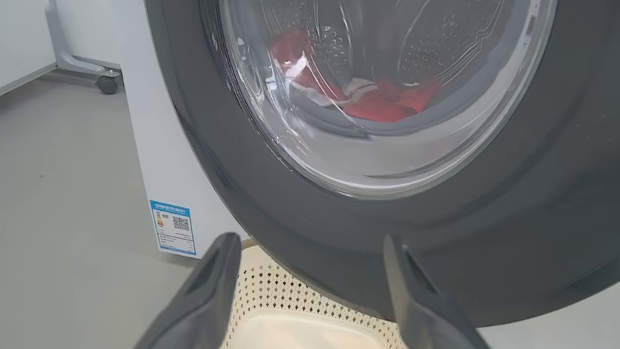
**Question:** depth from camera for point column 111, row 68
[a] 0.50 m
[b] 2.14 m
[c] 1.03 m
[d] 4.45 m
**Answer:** c

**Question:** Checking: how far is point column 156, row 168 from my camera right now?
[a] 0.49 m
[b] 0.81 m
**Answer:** a

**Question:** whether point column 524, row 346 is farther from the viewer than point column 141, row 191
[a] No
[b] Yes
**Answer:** a

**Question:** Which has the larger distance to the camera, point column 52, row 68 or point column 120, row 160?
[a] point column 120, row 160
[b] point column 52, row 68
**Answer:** b

